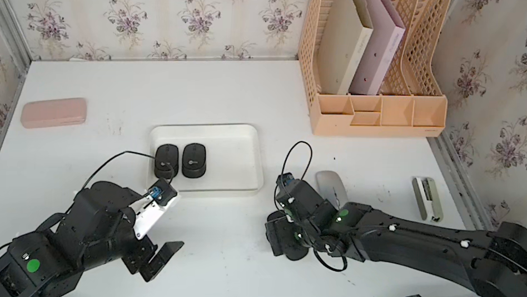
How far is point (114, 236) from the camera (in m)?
0.586
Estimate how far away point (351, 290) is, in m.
0.824
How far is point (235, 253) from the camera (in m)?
0.864
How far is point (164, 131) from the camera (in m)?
1.036
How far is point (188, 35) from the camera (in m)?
1.211
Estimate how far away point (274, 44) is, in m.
1.242
